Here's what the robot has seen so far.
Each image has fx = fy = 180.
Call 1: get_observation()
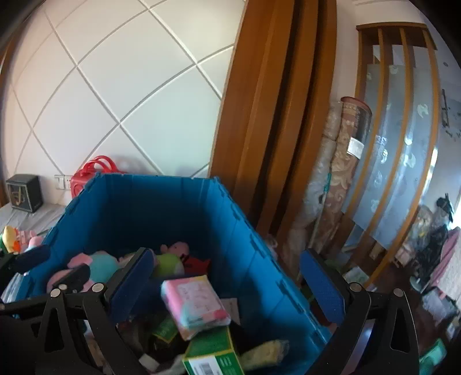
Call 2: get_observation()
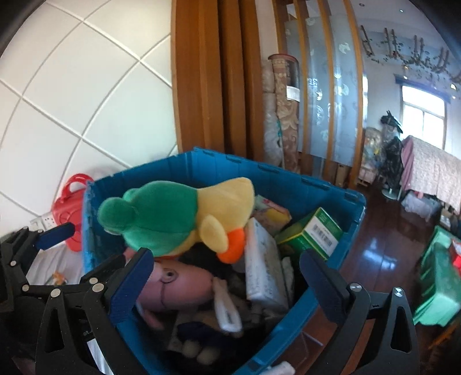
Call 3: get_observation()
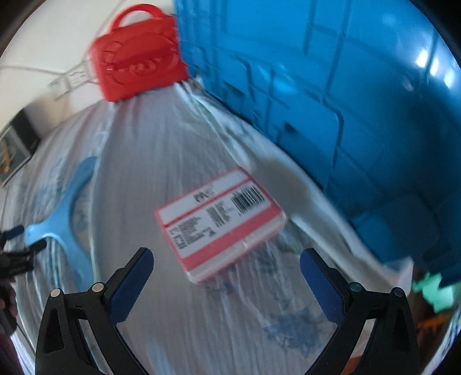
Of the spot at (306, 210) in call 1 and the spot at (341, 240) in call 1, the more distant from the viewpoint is the spot at (341, 240) in call 1.
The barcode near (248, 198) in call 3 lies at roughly seventeen centimetres from the camera.
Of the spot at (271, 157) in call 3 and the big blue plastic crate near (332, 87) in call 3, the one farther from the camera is the spot at (271, 157) in call 3.
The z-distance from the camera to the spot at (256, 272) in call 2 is eighteen centimetres.
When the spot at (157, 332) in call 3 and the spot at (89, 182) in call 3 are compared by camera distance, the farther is the spot at (89, 182) in call 3.
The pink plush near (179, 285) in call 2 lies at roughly seventeen centimetres from the camera.
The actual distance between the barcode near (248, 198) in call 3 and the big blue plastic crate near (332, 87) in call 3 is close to twelve centimetres.
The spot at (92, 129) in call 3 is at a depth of thirty-four centimetres.
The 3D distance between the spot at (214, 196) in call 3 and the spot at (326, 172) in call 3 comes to eleven centimetres.
